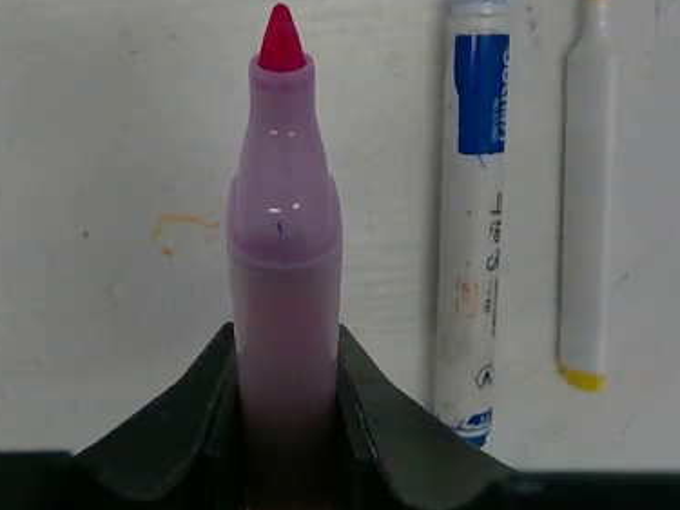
Measure how far the uncapped lilac pen at (283, 211) is from the gripper's fingertips.
around 68 mm

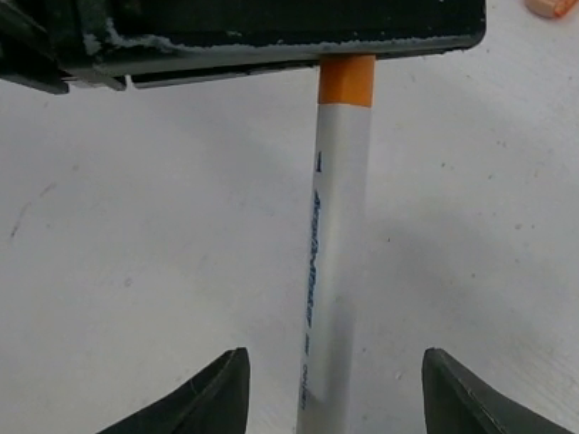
Measure how far the white pen at (329, 279) is from the gripper's fingertips.
around 26 mm

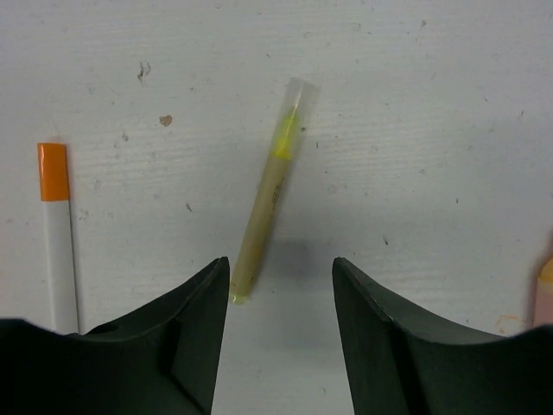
Measure how far the orange cap at (54, 173) is from the gripper's fingertips.
around 128 mm

